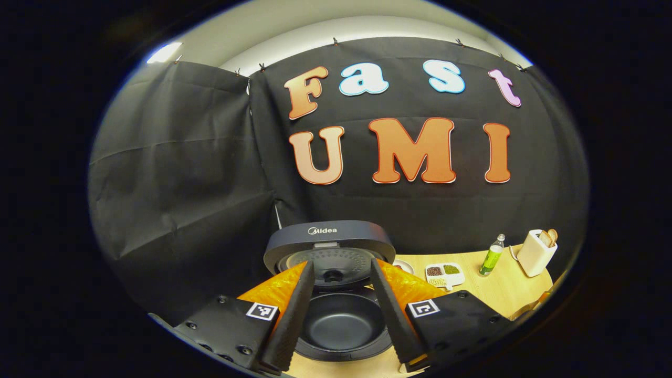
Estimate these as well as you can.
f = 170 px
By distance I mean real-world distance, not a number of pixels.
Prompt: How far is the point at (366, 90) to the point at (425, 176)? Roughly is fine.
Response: approx. 0.51 m

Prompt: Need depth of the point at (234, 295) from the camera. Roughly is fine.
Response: approx. 0.63 m

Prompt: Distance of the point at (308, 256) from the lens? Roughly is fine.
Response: approx. 0.26 m

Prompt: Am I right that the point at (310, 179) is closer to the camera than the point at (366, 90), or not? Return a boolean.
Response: false

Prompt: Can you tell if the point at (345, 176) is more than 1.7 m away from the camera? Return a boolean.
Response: false

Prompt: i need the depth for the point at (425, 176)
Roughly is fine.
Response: approx. 0.61 m

